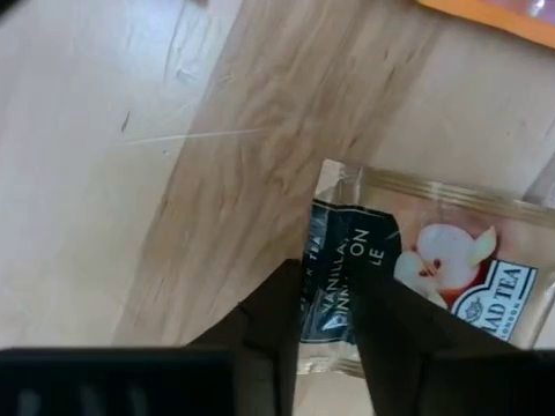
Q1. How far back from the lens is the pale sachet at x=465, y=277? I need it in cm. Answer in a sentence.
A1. The camera sees the pale sachet at x=465, y=277 at a depth of 9.2 centimeters.

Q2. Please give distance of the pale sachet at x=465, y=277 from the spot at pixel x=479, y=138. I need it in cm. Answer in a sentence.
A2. The distance separating the pale sachet at x=465, y=277 and the spot at pixel x=479, y=138 is roughly 3.5 centimeters.

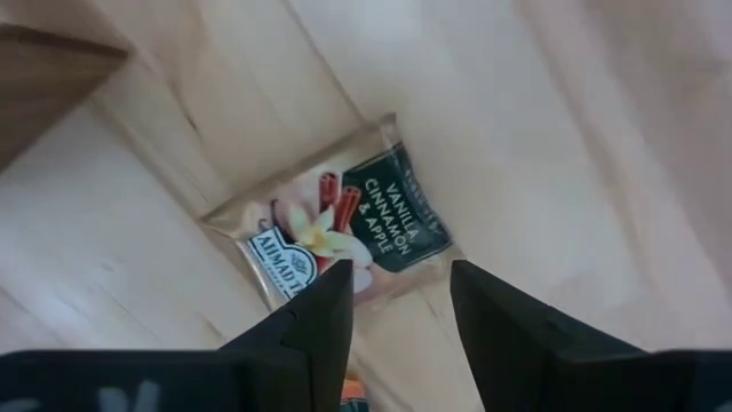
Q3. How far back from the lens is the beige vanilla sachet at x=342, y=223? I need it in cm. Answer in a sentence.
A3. The camera sees the beige vanilla sachet at x=342, y=223 at a depth of 13.6 centimeters.

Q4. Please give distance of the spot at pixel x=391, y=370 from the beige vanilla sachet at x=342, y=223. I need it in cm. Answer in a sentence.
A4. The distance separating the spot at pixel x=391, y=370 and the beige vanilla sachet at x=342, y=223 is roughly 6.6 centimeters.

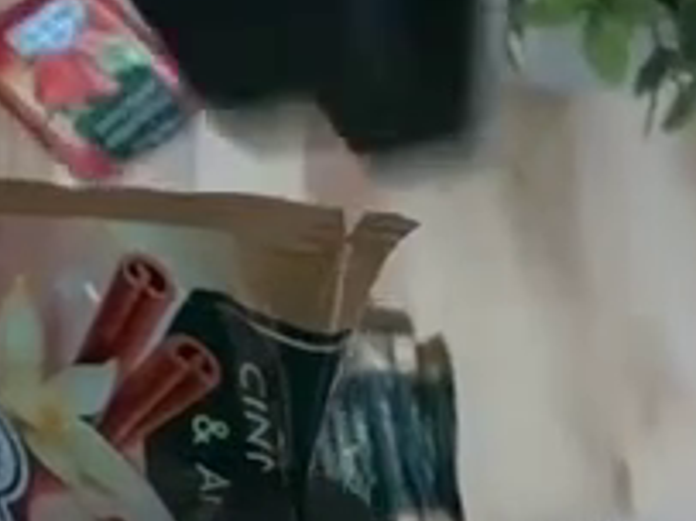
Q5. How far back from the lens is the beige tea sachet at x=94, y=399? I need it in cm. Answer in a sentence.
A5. The camera sees the beige tea sachet at x=94, y=399 at a depth of 12.6 centimeters.

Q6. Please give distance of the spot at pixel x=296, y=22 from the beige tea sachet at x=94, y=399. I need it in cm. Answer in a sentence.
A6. The distance separating the spot at pixel x=296, y=22 and the beige tea sachet at x=94, y=399 is roughly 6.6 centimeters.

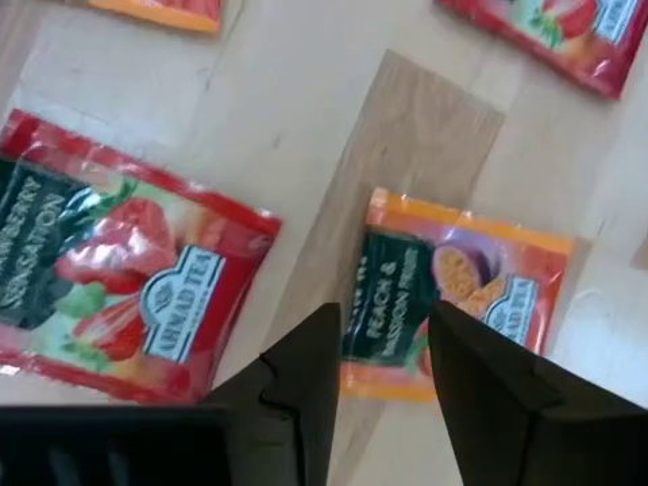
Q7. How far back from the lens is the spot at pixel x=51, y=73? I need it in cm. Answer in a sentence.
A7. The camera sees the spot at pixel x=51, y=73 at a depth of 11.9 centimeters.

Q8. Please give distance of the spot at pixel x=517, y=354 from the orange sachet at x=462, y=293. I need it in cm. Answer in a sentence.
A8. The distance separating the spot at pixel x=517, y=354 and the orange sachet at x=462, y=293 is roughly 7.1 centimeters.

